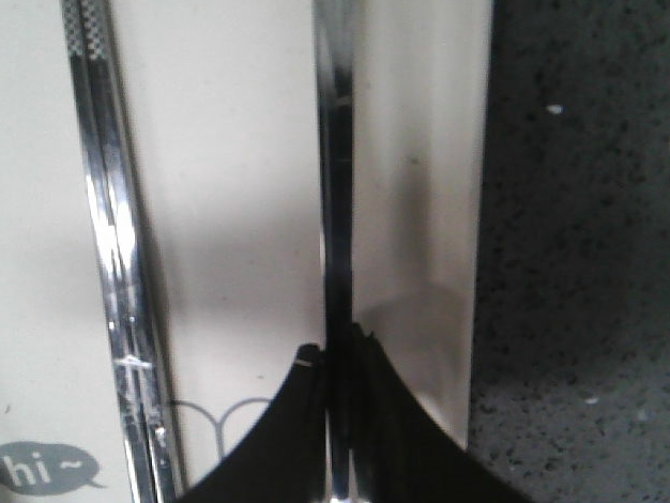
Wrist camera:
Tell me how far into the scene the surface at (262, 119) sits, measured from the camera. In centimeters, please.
11.5 cm.
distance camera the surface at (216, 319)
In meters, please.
0.130 m.
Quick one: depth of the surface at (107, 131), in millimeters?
114 mm.
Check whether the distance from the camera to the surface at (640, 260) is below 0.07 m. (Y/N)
N.
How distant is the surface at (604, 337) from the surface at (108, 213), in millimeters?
122 mm.
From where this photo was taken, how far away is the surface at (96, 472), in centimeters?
14.6 cm.
